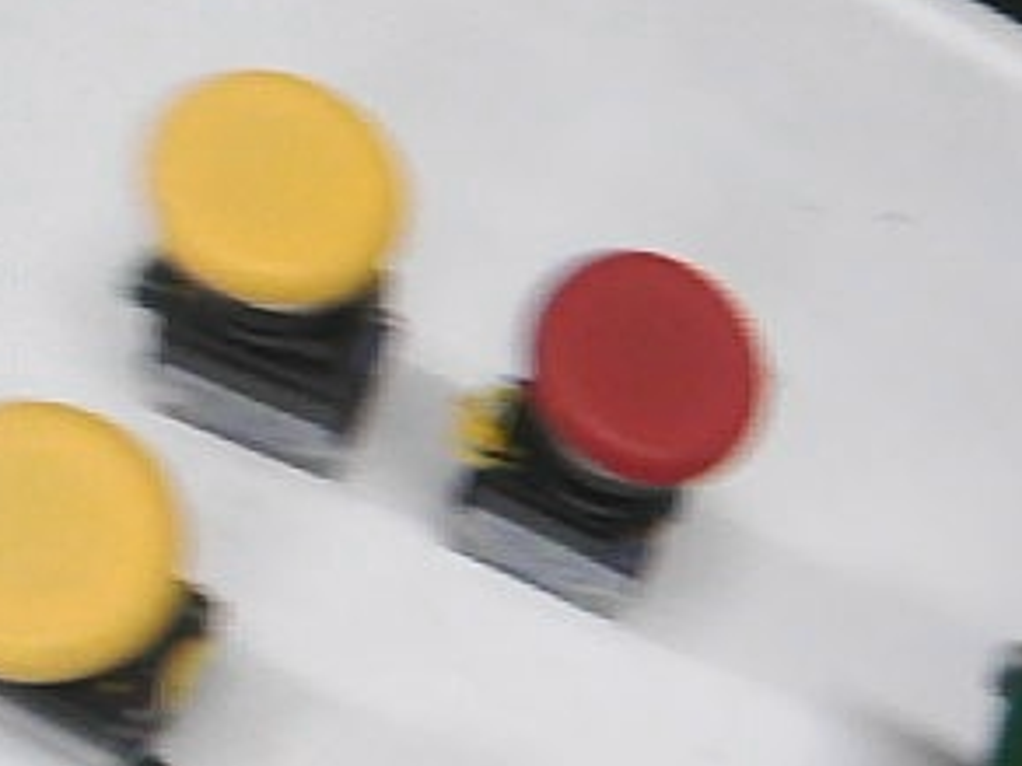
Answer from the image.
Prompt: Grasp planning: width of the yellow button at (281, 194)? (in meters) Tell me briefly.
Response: The yellow button at (281, 194) is approximately 0.037 meters in width.

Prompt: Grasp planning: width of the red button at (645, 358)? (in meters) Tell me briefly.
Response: The red button at (645, 358) is approximately 0.035 meters in width.

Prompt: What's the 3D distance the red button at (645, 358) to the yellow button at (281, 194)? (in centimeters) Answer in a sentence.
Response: The Euclidean distance from the red button at (645, 358) to the yellow button at (281, 194) measures 5.8 centimeters.

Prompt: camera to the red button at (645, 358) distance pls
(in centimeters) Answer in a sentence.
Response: Measured from the camera, the red button at (645, 358) is 26.1 centimeters away.

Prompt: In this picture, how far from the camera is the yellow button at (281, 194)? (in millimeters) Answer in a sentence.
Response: The z-distance from the camera to the yellow button at (281, 194) is 253 millimeters.

